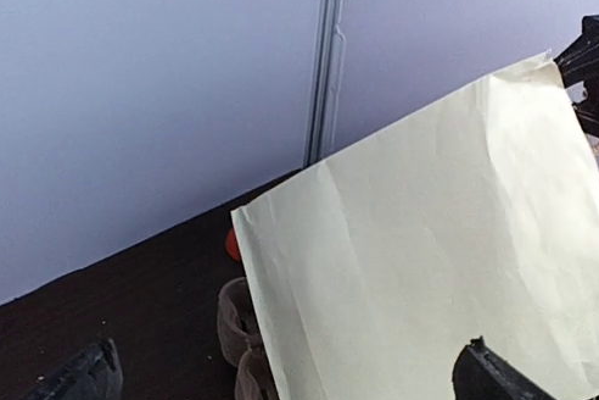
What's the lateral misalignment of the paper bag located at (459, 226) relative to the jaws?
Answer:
Roughly 9cm to the right.
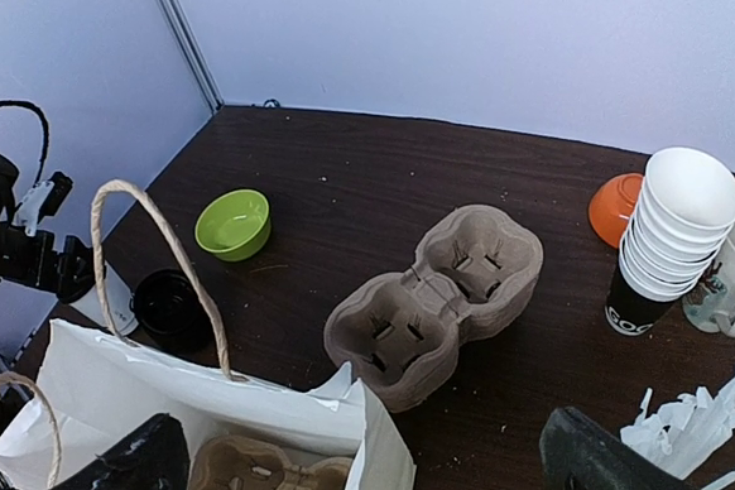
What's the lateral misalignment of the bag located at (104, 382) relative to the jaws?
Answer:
Roughly 17cm to the left.
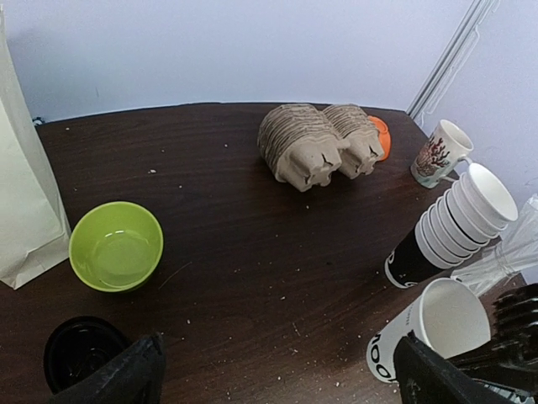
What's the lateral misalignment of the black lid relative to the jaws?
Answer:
Roughly 18cm to the left.
